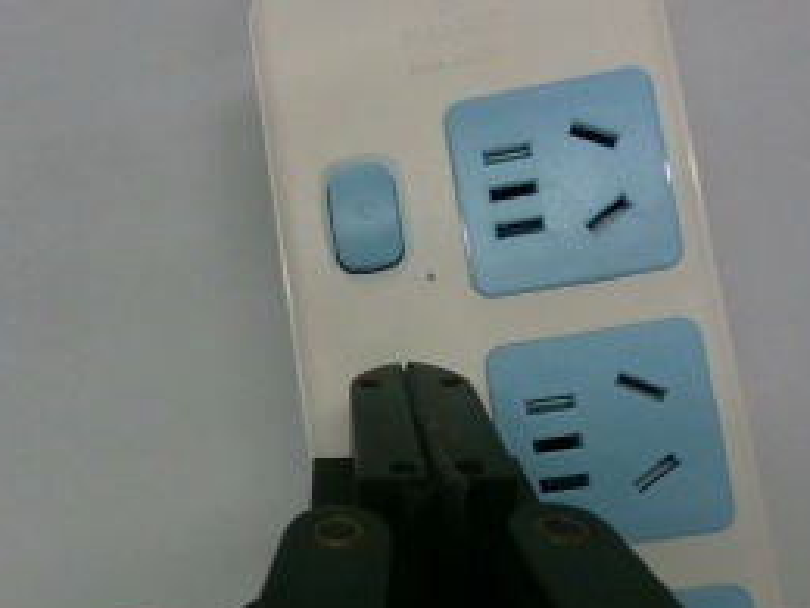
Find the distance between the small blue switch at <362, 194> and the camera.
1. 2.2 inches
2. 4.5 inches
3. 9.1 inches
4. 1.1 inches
2. 4.5 inches
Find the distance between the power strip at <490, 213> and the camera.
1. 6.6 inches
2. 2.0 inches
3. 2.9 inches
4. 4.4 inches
4. 4.4 inches
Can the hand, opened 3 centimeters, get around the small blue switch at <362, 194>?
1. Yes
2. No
1. Yes
